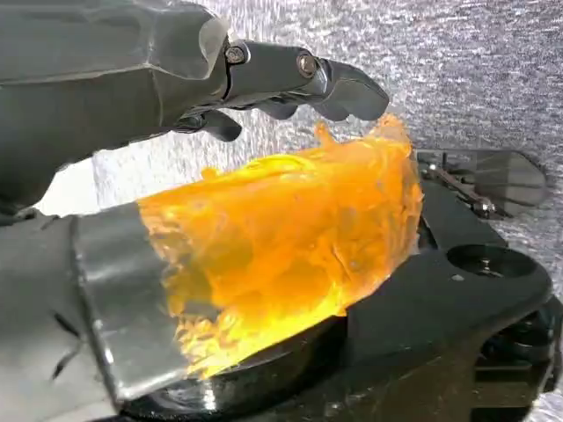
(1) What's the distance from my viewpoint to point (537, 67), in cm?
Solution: 50.2 cm.
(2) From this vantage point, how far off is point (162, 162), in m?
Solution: 1.016 m.
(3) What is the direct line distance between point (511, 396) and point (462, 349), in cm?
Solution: 5.2 cm.
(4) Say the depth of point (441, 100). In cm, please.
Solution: 58.5 cm.
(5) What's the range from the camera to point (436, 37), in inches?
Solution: 22.3 in.
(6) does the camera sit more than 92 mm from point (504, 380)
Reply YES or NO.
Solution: YES.
